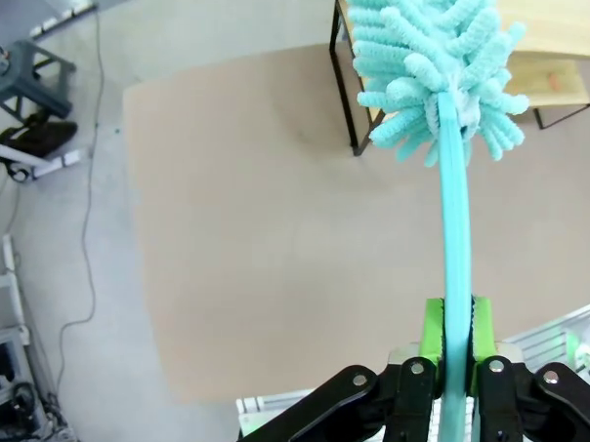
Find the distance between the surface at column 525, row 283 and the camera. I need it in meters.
From where the picture was taken, the surface at column 525, row 283 is about 0.580 m away.
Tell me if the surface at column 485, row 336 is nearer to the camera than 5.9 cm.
no
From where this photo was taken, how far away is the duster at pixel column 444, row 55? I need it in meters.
From where the picture was taken, the duster at pixel column 444, row 55 is about 0.124 m away.
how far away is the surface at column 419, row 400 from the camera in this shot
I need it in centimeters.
In camera coordinates, the surface at column 419, row 400 has a depth of 8.4 cm.
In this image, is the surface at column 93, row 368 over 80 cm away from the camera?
yes
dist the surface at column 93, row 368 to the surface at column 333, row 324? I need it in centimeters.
A straight line from the surface at column 93, row 368 to the surface at column 333, row 324 would be 157.5 cm long.
